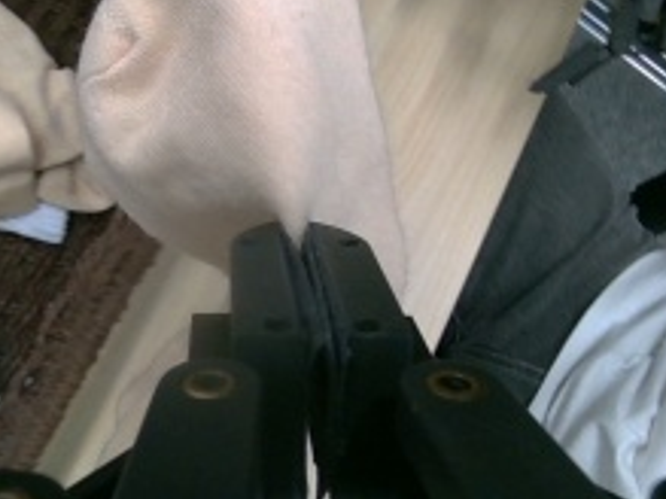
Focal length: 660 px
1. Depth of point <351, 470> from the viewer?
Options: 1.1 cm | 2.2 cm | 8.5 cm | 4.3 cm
8.5 cm
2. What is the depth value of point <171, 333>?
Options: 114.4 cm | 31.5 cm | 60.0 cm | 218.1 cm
31.5 cm
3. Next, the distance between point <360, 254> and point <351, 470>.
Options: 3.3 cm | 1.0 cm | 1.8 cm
3.3 cm
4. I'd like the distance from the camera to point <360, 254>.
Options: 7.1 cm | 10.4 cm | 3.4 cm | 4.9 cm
10.4 cm
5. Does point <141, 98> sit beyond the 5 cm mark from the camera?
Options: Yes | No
Yes
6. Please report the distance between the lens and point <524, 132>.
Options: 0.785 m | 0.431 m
0.431 m
